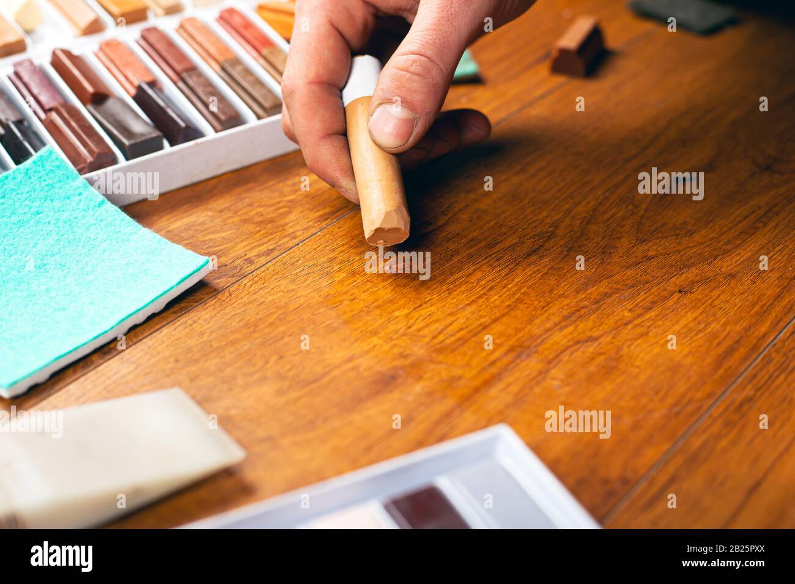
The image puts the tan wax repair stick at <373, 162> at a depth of 438 mm.
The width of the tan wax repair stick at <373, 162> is 16 mm.
